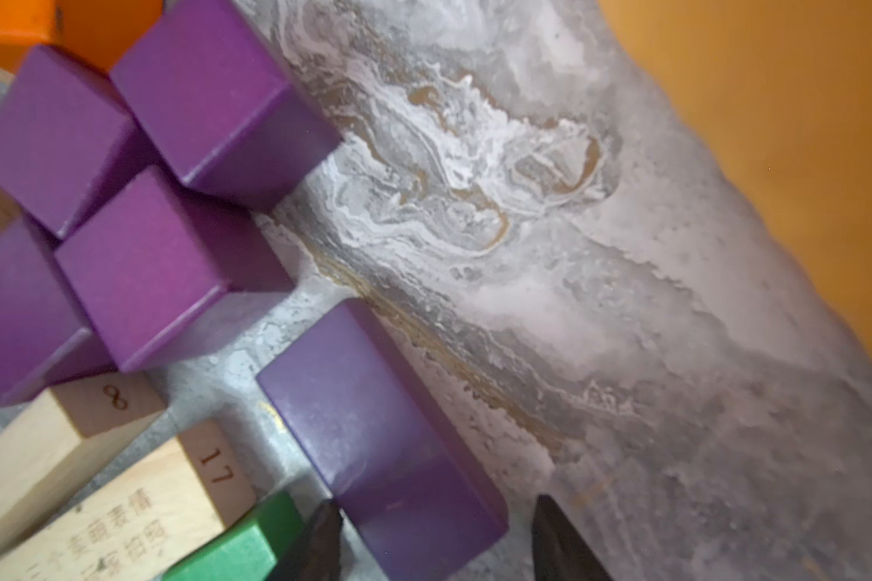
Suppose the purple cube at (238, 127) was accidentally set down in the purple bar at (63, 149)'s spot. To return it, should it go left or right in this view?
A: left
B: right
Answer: B
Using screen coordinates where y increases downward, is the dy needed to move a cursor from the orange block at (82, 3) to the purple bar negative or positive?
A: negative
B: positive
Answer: B
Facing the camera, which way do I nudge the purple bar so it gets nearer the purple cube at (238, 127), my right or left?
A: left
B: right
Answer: A
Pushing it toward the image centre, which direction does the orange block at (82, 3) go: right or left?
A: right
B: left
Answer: A
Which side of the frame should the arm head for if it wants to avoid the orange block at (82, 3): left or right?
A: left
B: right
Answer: B
